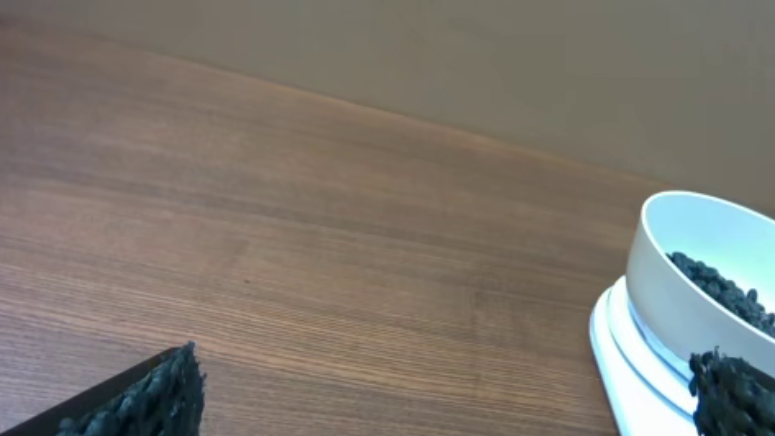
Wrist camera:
- Quick sanity check: is the scale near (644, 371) closer than 20 cm to the end effector tips?
= Nope
